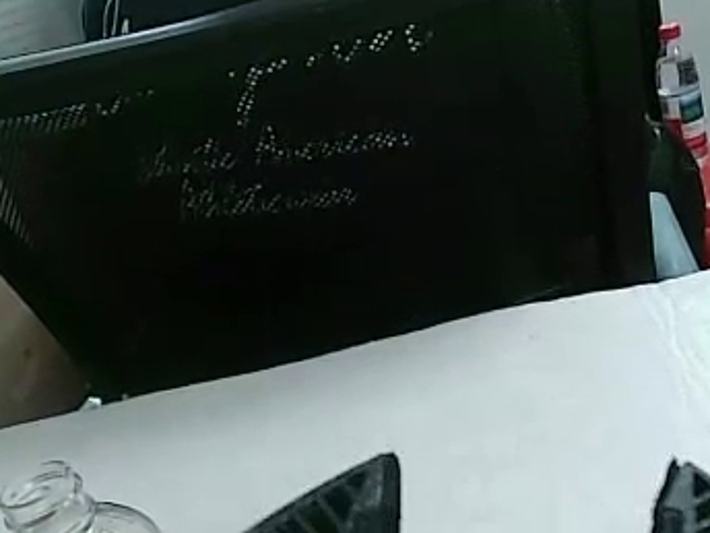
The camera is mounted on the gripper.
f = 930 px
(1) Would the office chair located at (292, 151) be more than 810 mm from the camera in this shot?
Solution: nope
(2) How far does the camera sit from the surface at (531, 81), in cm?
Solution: 55.9 cm
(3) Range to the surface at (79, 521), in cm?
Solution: 22.8 cm
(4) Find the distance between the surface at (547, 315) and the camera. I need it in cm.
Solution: 46.9 cm
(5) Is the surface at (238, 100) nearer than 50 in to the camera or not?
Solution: yep
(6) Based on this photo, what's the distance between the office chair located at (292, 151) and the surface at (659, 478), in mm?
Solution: 320 mm
